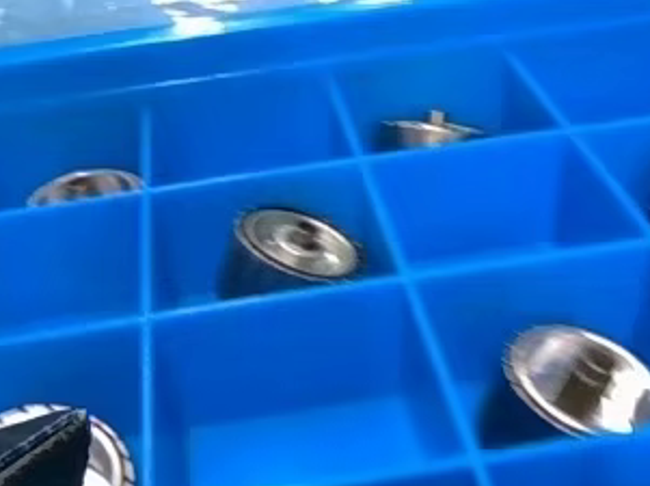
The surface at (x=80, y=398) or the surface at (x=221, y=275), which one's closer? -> The surface at (x=80, y=398)
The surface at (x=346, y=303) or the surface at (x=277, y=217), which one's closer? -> The surface at (x=346, y=303)
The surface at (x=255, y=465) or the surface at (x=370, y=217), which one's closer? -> The surface at (x=255, y=465)
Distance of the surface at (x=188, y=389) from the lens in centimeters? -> 18.1 cm
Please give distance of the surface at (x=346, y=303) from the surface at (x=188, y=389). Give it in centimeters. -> 3.9 cm
